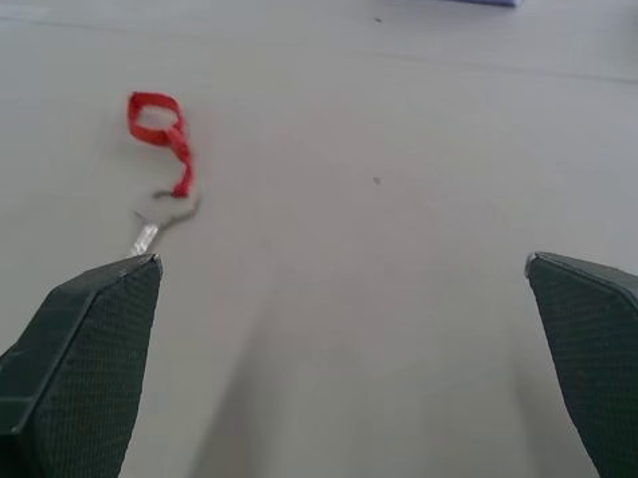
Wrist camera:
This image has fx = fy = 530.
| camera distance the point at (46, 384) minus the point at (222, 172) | -0.153 metres. |
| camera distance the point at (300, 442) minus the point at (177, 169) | -0.094 metres. |
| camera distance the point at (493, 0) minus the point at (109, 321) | 0.342 metres. |
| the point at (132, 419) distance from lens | 0.083 metres. |
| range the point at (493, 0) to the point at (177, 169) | 0.321 metres. |
